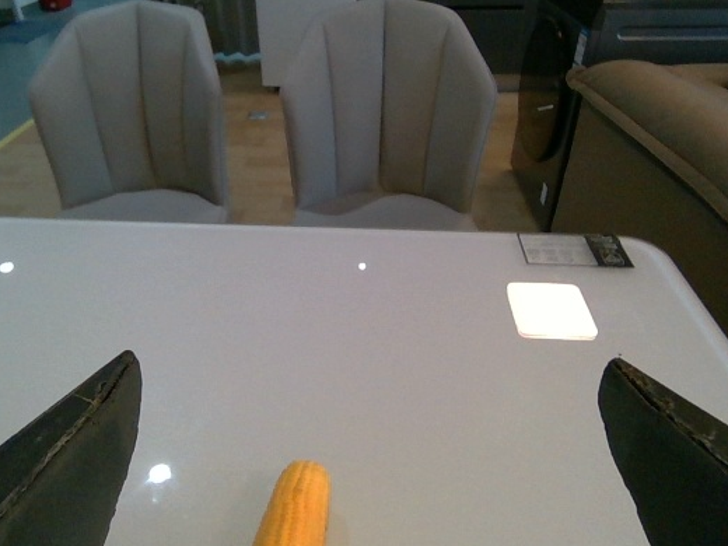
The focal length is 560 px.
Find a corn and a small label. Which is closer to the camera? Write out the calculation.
Corn: at (290, 524), depth ≈ 37.2 cm
Small label: at (571, 251), depth ≈ 75.7 cm
Compare the depths: 37.2 < 75.7
Closer to the camera: corn
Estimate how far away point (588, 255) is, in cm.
74.7
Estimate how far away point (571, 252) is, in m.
0.75
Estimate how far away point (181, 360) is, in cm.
59.0
